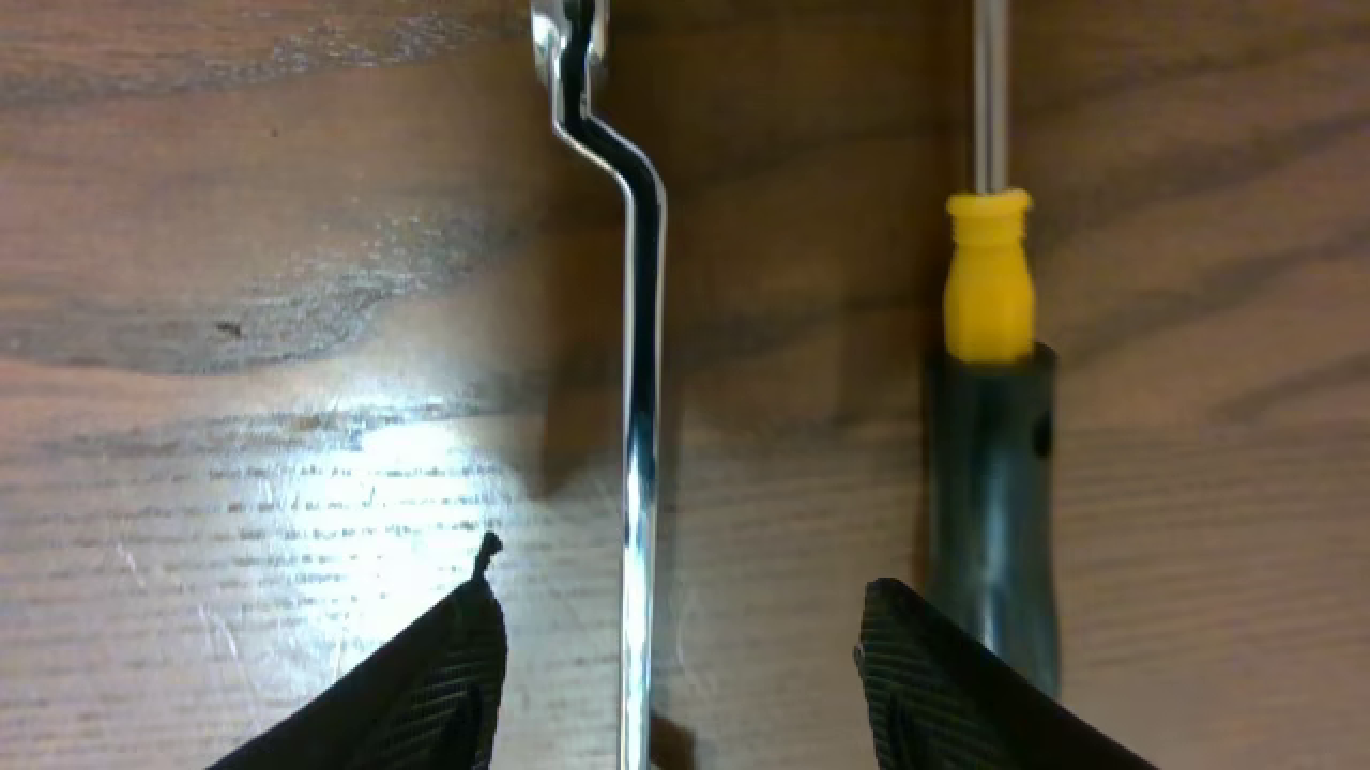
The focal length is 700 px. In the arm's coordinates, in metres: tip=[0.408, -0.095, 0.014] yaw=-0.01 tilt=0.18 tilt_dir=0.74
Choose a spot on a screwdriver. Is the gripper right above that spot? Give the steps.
Screwdriver: at (992, 375)
Spot straight below the gripper: (658, 537)
Offset right in the picture ≈ 0.046 m
Offset up in the picture ≈ 0.032 m
Picture right, in the arm's axes = (cos(yaw), sin(yaw)) = (cos(-0.01), sin(-0.01)) = (1.000, -0.010)
Picture up, in the arm's axes = (-sin(yaw), cos(yaw)) = (0.010, 1.000)
Move = offset right × picture right + offset up × picture up = 0.046 × (1.000, -0.010) + 0.032 × (0.010, 1.000) = (0.046, 0.032) m
New position = tip + move = (0.408, -0.095) + (0.046, 0.032) = (0.454, -0.063) m
Length of the move = √(0.046² + 0.032²) = 0.056 m
Lined up (within 0.02 m)? 0.056 ≥ 0.02, so no
